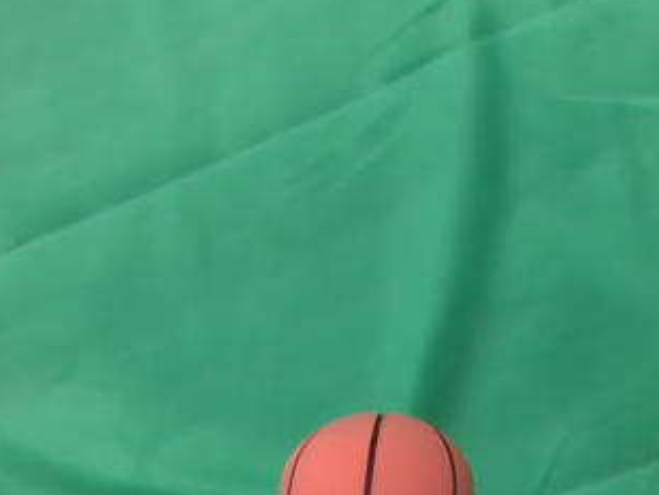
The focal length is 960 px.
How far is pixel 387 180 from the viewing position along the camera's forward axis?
386 mm

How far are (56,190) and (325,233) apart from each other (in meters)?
0.116

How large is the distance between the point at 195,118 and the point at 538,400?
180 millimetres

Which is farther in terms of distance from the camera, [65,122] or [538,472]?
[65,122]

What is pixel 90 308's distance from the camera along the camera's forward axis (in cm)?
41.2

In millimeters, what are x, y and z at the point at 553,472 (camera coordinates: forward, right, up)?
(374, 88, -89)

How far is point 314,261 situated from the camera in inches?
15.45

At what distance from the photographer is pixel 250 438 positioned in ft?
1.306

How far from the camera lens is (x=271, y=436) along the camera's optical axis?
39.6 centimetres

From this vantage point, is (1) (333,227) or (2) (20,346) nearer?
(1) (333,227)

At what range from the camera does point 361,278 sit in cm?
38.9

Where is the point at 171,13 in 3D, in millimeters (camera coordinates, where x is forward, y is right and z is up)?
(404, -65, 96)

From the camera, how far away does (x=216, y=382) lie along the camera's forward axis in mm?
401

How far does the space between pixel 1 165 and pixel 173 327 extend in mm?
101

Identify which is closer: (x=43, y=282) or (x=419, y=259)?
(x=419, y=259)

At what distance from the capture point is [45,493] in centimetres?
41.5

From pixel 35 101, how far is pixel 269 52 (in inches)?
4.04

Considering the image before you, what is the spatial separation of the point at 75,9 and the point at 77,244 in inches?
3.84

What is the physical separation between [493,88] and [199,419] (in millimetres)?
180

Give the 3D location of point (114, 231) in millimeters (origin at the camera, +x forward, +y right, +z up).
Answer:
(409, -90, 7)

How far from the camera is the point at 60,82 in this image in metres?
0.413
